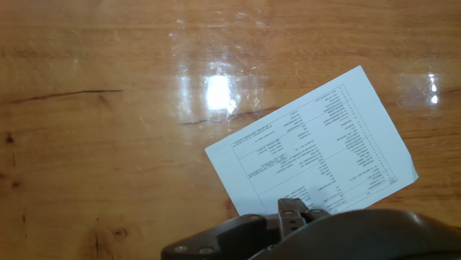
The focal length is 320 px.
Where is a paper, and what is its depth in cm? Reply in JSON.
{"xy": [320, 154], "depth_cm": 54.4}
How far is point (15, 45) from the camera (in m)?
0.532
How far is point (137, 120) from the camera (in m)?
0.537
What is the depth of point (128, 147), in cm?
53.5
